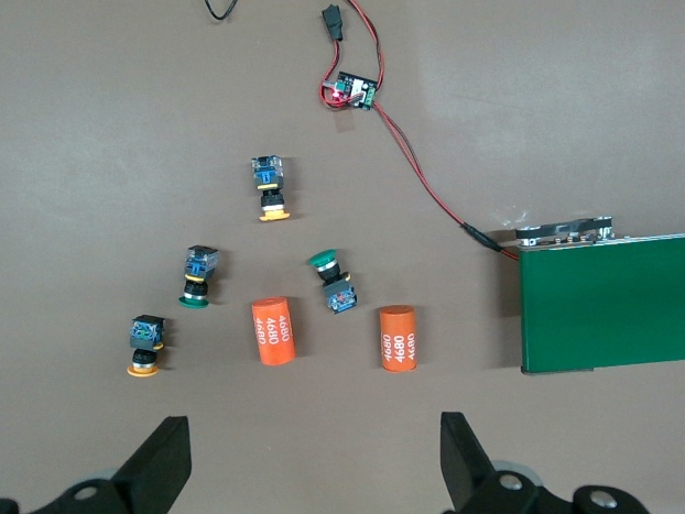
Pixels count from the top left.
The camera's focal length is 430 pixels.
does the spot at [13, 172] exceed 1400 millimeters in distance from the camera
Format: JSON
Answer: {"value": false}
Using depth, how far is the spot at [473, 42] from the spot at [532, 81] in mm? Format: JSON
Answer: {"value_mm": 87}
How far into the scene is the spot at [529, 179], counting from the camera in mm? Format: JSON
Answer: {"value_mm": 539}
